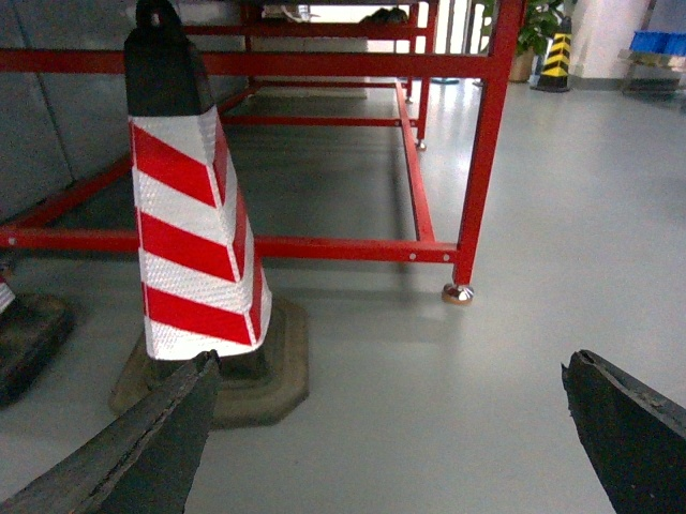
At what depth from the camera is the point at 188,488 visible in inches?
3.43

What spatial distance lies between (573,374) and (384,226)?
138.0cm

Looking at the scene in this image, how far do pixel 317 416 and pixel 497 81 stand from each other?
2.337 ft

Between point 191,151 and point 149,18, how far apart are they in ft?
0.613

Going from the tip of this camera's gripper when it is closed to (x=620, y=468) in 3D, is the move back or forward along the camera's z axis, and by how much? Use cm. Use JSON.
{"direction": "back", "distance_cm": 2.1}

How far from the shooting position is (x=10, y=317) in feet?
2.922

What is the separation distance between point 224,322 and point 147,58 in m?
0.421

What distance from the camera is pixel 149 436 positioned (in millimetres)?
74

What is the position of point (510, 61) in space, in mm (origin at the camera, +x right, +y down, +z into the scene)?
(296, -378, 785)

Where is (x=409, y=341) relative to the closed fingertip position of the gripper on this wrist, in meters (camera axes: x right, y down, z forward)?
(0.124, 0.146, 0.859)

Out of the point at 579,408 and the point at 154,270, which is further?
the point at 154,270

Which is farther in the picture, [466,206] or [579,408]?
[466,206]

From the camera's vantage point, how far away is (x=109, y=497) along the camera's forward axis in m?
0.065

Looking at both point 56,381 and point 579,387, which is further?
point 56,381

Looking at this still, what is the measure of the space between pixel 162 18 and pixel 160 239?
31.4 centimetres

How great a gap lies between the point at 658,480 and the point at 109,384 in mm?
958

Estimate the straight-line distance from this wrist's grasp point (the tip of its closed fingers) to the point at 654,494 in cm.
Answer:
5.4

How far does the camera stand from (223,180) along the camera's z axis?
685 millimetres

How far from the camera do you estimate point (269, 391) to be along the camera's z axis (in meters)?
0.793

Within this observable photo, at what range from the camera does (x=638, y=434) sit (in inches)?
2.93

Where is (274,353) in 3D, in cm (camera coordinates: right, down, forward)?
(-15.4, 18.0, 87.0)

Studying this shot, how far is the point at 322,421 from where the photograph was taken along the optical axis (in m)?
0.773

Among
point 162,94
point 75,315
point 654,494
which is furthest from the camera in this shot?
point 75,315

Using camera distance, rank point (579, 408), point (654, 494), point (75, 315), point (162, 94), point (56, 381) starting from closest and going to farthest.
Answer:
point (654, 494), point (579, 408), point (162, 94), point (56, 381), point (75, 315)

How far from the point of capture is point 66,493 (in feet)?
0.203

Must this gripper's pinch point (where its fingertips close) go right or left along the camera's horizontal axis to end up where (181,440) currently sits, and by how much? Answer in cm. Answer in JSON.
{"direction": "left", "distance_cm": 4.3}

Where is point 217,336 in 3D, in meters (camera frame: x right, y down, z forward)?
(-0.235, 0.125, 0.752)
